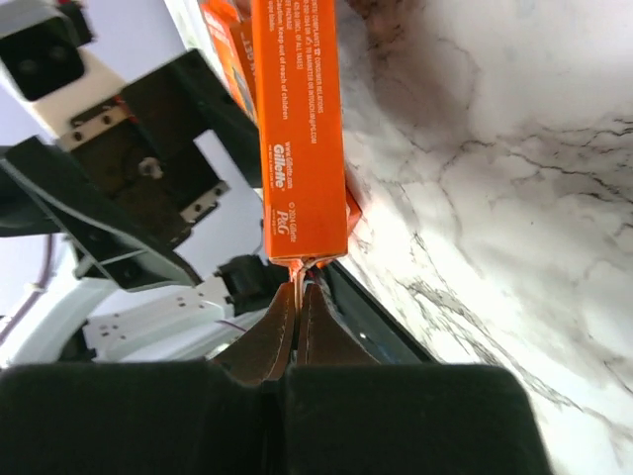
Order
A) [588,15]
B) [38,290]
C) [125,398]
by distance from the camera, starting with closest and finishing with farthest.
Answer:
[125,398], [588,15], [38,290]

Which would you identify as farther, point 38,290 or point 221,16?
point 38,290

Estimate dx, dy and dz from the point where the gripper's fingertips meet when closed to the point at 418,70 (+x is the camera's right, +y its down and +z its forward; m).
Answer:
(0.049, -0.092, 0.016)

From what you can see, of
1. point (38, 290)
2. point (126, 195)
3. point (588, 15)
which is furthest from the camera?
point (38, 290)

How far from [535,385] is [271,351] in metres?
0.172

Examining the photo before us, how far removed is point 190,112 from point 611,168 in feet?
0.793

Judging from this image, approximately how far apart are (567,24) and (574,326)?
108mm

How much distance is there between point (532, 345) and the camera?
18.1 cm

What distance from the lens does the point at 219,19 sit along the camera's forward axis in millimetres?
347

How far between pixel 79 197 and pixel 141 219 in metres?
0.049

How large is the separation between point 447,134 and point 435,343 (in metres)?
0.183

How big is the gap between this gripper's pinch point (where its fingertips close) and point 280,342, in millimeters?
62

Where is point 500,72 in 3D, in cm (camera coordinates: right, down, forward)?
(6.0, -5.5, 12.6)

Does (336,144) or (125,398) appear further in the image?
(336,144)

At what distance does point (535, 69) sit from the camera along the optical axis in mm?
115

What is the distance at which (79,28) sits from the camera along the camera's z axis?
22.3cm

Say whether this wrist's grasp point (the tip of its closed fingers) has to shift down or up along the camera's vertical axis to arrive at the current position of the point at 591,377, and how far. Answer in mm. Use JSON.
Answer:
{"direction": "down", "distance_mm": 36}

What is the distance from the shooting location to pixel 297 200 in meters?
0.115

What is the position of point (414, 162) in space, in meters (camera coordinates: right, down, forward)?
(0.050, -0.040, 0.202)

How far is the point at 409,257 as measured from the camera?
267 millimetres

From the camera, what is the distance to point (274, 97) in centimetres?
11.2

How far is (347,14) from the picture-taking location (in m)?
0.196

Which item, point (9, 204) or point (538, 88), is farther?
point (9, 204)

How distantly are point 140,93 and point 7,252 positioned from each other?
666 mm

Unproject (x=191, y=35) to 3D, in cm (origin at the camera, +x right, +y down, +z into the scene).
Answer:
(-20.7, -33.1, 62.3)

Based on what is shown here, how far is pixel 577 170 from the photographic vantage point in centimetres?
11.7

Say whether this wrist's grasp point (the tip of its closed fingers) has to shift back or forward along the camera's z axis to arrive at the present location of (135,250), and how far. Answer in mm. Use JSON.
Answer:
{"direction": "forward", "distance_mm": 62}
